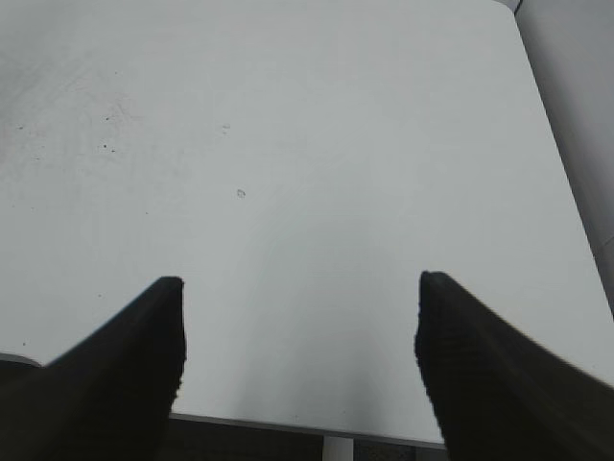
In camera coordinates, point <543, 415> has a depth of 6.4 centimeters.
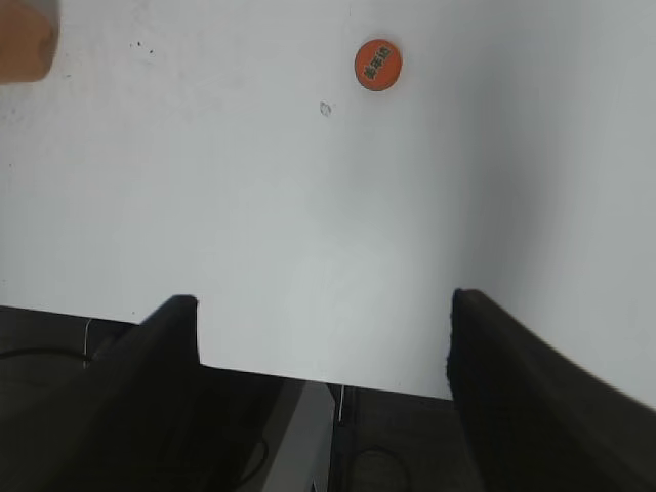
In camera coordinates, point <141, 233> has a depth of 34.8 centimeters.
